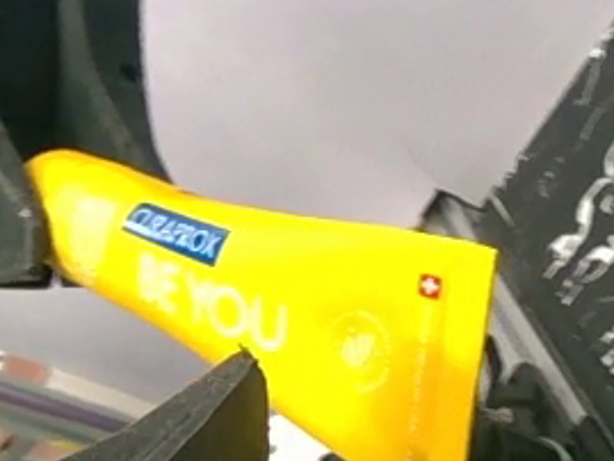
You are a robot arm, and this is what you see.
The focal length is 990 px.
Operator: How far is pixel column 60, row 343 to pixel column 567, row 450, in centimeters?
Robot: approximately 45.1 centimetres
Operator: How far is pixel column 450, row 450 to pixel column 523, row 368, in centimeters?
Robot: approximately 48.3 centimetres
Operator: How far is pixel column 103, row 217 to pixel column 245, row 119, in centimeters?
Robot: approximately 55.2 centimetres
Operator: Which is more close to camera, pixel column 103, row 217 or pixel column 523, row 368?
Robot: pixel column 103, row 217
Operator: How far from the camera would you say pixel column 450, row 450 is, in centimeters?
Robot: approximately 15.2 centimetres
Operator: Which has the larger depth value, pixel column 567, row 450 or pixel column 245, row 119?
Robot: pixel column 245, row 119
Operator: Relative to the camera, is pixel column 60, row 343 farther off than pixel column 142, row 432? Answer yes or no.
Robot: yes
